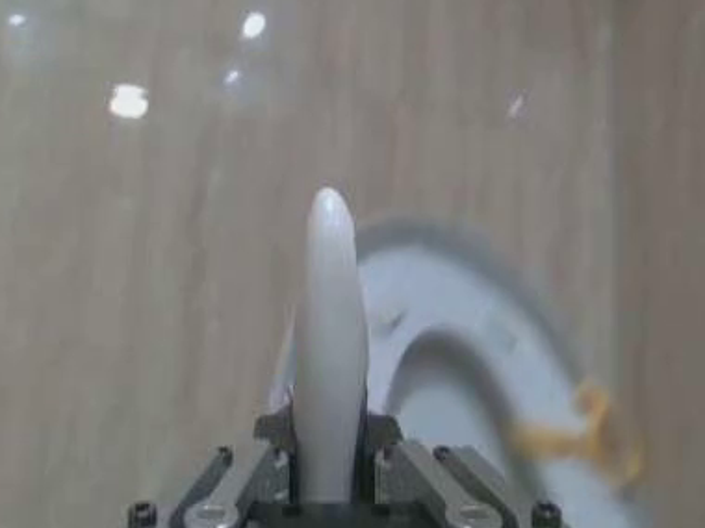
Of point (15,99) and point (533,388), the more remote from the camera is point (15,99).
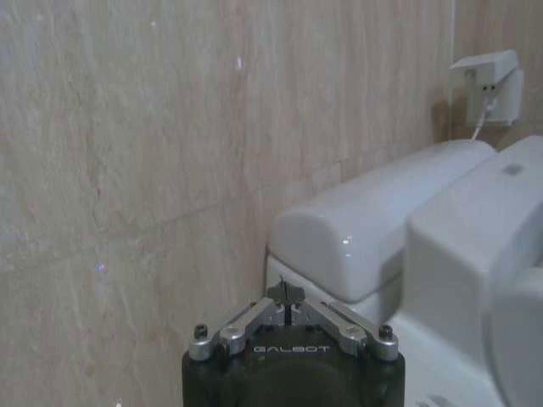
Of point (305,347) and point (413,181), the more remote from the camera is point (413,181).
